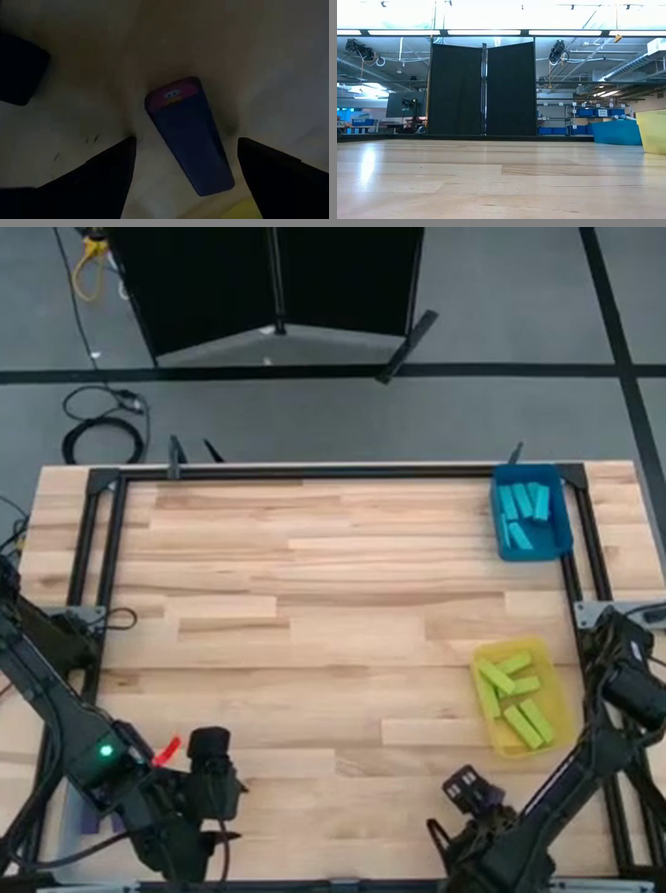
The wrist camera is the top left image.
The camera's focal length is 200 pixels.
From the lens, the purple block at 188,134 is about 8.9 centimeters away.
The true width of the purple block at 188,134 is 2.4 centimeters.
